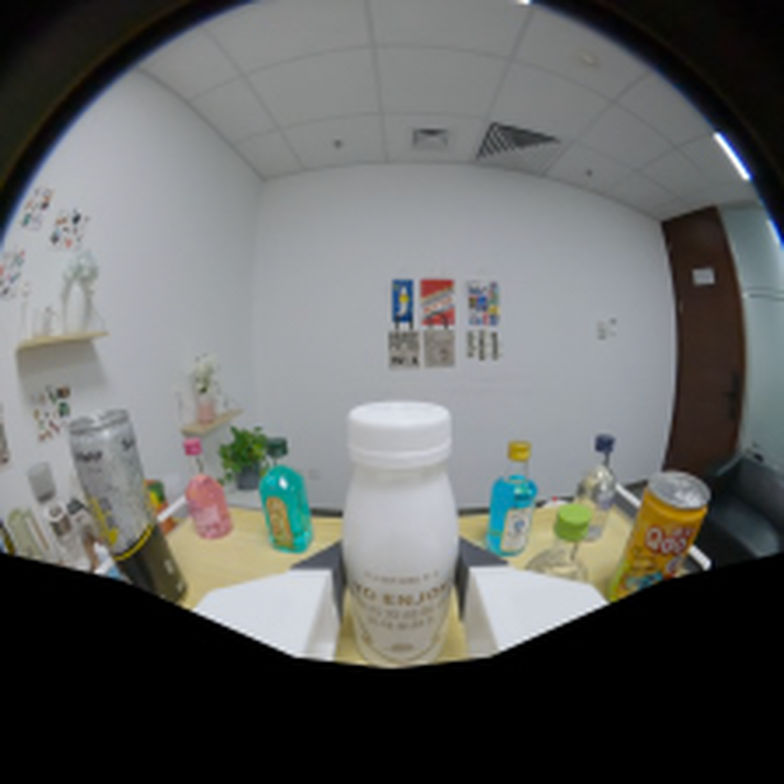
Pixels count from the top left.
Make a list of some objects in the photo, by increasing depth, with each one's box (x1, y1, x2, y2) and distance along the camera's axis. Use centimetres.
1. clear bottle green cap: [553, 504, 592, 542], 11.3 cm
2. clear bottle dark cap: [595, 434, 616, 452], 21.2 cm
3. blue liquid bottle: [486, 441, 539, 556], 21.2 cm
4. teal glass bottle: [259, 438, 312, 553], 22.3 cm
5. clear bottle dark cap: [266, 438, 287, 458], 22.8 cm
6. pink liquid bottle: [186, 438, 234, 539], 23.2 cm
7. green potted plant: [220, 427, 270, 490], 127.7 cm

